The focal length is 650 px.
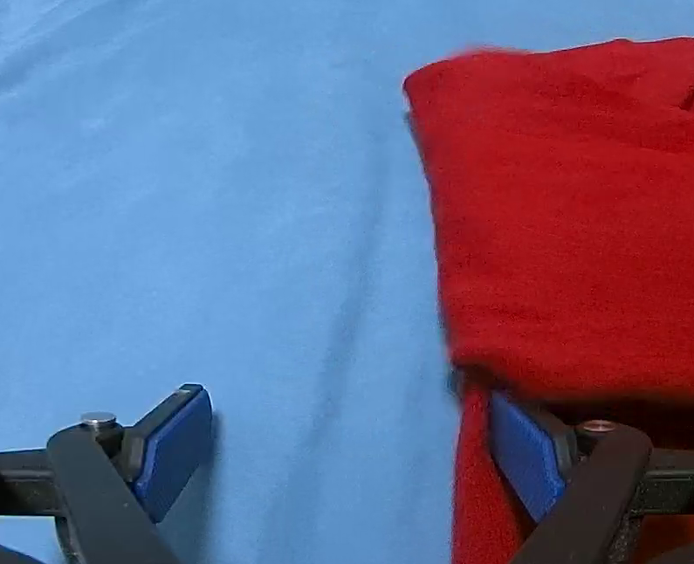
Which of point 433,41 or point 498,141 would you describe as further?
point 433,41

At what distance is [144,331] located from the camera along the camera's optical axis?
0.587 feet

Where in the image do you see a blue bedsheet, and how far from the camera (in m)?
[197, 63], 0.276 m

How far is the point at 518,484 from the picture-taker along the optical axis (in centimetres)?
11.8

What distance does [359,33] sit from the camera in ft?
0.92

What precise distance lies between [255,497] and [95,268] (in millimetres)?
96

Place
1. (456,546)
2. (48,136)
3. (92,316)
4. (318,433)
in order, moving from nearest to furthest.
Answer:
(456,546) < (318,433) < (92,316) < (48,136)

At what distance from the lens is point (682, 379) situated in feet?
0.41

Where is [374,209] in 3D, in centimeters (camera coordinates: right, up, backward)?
(0.8, 2.2, -20.3)

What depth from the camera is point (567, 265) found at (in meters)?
0.15

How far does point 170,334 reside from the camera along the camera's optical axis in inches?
6.98

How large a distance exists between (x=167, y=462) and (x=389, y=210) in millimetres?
114

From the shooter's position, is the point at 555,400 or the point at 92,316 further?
the point at 92,316

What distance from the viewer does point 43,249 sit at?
8.09 inches

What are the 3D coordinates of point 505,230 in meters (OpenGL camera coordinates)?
(0.042, 0.013, -0.166)

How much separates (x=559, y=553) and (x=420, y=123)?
17.5 centimetres

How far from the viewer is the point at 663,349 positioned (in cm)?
13.1

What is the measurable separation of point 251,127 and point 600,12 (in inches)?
7.08
